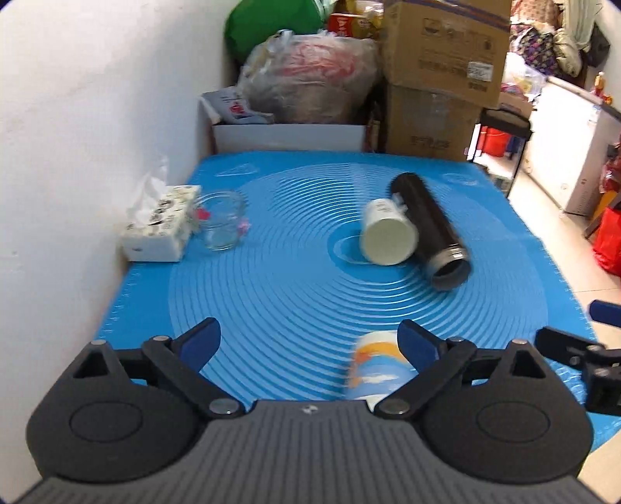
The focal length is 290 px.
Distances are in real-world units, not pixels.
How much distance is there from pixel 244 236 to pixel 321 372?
0.747 feet

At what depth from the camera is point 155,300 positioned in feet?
1.030

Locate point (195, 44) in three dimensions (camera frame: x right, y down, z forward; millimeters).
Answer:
(-256, -462, 478)

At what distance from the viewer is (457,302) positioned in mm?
315

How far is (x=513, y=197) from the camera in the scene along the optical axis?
143.0 cm

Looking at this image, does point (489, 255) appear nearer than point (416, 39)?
Yes

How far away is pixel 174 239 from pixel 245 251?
9.7 centimetres

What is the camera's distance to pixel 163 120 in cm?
43.1

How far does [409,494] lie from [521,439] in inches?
1.11

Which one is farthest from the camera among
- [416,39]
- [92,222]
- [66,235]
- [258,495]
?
[416,39]

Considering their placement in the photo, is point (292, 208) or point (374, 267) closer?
point (374, 267)

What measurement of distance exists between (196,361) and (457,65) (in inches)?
25.56

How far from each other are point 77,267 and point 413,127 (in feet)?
2.384

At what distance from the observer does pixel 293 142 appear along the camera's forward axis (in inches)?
24.54

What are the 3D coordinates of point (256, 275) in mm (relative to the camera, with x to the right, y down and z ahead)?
(-68, 26, 350)

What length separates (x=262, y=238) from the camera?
40.2 centimetres

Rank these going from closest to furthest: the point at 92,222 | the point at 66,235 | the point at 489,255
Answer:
1. the point at 66,235
2. the point at 92,222
3. the point at 489,255

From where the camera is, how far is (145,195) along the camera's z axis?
346 millimetres

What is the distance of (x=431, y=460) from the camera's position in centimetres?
4.1

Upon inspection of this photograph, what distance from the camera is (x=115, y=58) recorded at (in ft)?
0.851

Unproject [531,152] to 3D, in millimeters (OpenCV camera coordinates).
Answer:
(1692, -778, 1657)

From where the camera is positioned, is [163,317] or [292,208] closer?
[163,317]

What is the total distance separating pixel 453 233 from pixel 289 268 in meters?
0.207
